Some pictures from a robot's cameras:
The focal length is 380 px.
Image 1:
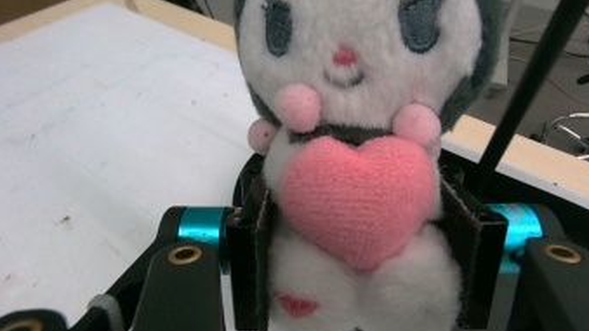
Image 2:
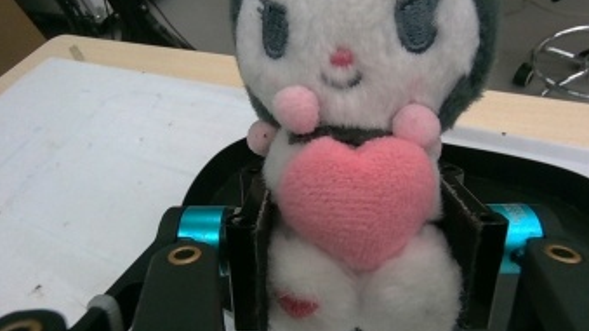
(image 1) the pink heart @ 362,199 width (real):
2.8 centimeters.
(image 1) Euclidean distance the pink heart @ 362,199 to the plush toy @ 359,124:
1.7 centimeters.
